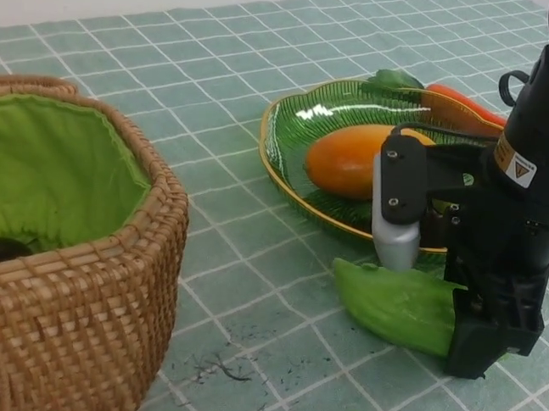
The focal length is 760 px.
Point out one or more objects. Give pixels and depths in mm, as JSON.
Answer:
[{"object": "carrot", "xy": [478, 109], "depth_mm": 688}, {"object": "mango", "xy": [346, 159], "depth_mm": 583}]

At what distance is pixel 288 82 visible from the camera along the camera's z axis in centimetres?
77.1

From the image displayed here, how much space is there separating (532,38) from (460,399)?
0.66 m

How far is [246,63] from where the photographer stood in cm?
79.2

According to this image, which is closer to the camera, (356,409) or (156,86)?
(356,409)

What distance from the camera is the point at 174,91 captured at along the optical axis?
2.379 ft

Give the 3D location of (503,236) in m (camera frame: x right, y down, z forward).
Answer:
(0.129, 0.018, 0.422)

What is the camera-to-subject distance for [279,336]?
0.49 m

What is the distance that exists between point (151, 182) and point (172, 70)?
0.37 metres

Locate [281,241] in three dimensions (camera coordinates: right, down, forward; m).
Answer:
(0.005, 0.027, 0.566)

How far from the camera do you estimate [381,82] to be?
2.353ft

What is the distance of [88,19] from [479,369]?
22.07 inches

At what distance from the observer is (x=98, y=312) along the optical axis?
0.36 m

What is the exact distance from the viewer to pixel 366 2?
3.254 ft

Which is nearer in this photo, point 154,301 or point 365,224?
point 154,301

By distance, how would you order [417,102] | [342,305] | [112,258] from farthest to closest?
[417,102]
[342,305]
[112,258]

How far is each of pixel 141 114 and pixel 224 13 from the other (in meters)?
0.26

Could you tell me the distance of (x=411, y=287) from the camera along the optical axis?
46.0 centimetres
